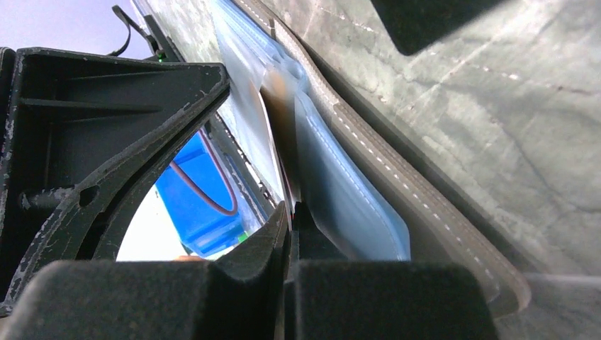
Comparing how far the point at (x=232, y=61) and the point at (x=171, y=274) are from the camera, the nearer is the point at (x=171, y=274).
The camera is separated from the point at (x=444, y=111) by 2.4 in.
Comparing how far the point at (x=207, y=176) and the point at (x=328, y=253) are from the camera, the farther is the point at (x=207, y=176).
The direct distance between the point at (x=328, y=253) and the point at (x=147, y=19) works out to 18.1 in.
